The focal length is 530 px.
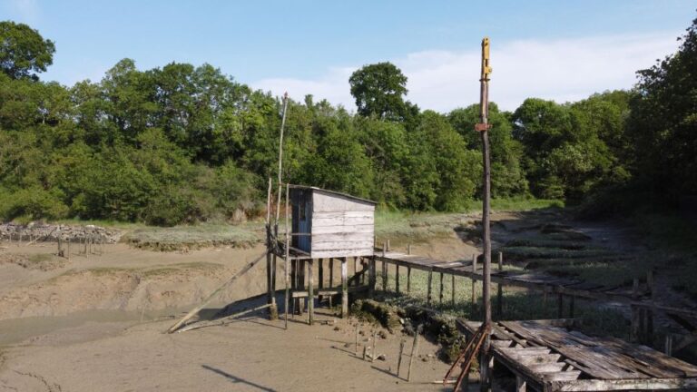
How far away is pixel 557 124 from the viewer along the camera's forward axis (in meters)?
69.0

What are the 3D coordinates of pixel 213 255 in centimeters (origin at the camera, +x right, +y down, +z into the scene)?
(-836, 369, 3294)

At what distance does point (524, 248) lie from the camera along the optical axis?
3319 centimetres

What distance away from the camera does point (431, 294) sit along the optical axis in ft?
69.7

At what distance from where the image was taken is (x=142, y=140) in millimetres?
47281

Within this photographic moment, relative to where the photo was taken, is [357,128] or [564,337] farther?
[357,128]

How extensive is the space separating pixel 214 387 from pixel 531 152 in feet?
213

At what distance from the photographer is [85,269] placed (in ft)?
89.7

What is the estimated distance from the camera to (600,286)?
14297 mm

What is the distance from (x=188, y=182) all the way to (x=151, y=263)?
1603 centimetres

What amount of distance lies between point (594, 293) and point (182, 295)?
1884cm

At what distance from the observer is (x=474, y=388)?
1333 centimetres

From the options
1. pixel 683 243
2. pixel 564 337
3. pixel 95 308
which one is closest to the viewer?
pixel 564 337

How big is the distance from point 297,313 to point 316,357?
5.43 m

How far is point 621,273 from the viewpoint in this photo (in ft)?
75.3

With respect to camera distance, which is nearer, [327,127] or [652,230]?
[652,230]

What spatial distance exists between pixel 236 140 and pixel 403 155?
16.5 metres

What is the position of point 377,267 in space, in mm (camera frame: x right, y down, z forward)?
(1546, 3852, 28719)

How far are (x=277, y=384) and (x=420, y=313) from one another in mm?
6131

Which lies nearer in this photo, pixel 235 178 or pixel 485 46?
pixel 485 46

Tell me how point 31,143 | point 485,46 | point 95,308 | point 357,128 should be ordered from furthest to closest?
point 357,128
point 31,143
point 95,308
point 485,46

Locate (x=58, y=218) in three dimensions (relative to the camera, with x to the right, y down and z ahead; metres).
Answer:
(-23.15, 1.78, 42.41)

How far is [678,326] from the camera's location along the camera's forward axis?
15.8 m
